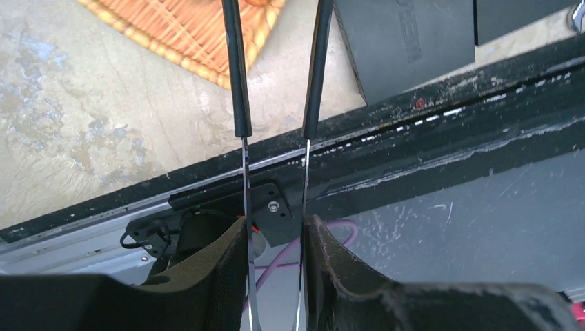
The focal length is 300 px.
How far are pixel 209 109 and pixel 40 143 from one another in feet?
0.569

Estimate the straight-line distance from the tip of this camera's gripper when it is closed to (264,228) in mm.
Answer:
252

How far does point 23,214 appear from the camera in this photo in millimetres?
347

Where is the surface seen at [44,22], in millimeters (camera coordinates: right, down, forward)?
(-197, -114, 229)

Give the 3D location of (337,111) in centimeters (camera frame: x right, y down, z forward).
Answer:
(4.2, -5.8, 30.4)

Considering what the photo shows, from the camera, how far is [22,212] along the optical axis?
34.6cm

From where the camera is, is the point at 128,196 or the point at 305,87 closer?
the point at 305,87

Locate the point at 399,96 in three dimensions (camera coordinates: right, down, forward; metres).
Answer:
(0.106, -0.074, 0.306)

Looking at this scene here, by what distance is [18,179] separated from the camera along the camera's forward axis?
0.316m

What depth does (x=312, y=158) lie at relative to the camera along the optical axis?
1.101ft

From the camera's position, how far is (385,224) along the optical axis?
0.411 metres

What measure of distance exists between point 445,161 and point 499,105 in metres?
0.081

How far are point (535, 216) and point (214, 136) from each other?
46.6cm

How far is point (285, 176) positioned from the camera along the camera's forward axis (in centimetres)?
34.8

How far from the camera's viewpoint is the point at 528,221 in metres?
0.437

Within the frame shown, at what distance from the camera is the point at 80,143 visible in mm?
298

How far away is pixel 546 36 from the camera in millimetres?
275

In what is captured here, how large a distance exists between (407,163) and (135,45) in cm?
30.1

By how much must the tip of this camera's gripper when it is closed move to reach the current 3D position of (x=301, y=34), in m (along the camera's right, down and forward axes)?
(0.011, -0.139, 0.105)

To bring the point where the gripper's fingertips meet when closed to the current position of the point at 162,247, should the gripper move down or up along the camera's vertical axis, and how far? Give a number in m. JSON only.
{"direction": "down", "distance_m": 0.080}

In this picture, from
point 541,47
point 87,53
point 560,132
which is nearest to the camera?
point 87,53

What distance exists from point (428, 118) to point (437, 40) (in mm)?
95

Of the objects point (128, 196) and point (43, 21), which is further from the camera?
point (128, 196)

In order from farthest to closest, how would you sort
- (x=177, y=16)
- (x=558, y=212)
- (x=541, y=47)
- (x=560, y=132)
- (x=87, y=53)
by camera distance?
(x=558, y=212) > (x=560, y=132) > (x=541, y=47) > (x=87, y=53) > (x=177, y=16)

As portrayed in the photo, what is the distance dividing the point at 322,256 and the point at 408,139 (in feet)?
0.892

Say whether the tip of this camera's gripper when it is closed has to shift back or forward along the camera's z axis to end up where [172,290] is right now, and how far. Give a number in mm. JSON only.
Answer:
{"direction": "back", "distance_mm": 108}

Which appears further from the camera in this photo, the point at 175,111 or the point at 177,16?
the point at 175,111
